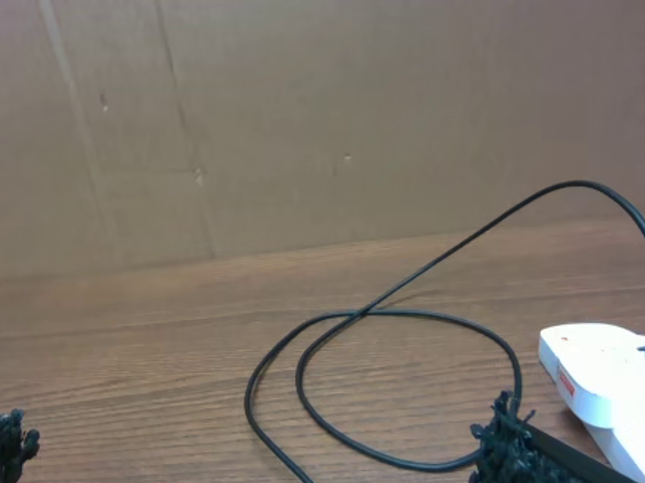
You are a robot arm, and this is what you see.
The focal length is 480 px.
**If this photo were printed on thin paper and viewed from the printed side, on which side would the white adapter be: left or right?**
Right

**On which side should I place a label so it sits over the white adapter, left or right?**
Right

